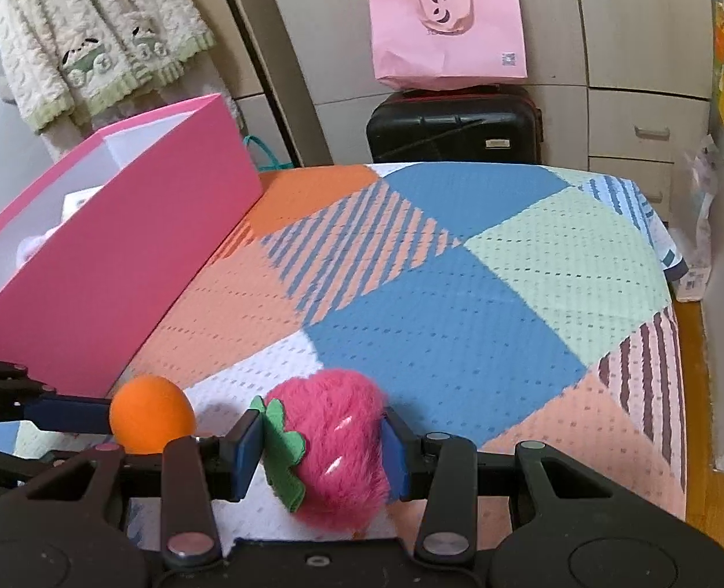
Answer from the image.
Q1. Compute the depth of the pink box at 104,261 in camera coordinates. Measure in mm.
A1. Roughly 251 millimetres

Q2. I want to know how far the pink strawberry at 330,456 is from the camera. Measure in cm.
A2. Roughly 12.4 centimetres

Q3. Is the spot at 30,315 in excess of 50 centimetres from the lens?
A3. Nope

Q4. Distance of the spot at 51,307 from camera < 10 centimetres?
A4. Nope

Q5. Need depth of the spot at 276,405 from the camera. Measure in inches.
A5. Roughly 5.4 inches

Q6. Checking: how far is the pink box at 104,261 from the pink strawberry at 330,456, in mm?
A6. Roughly 217 millimetres

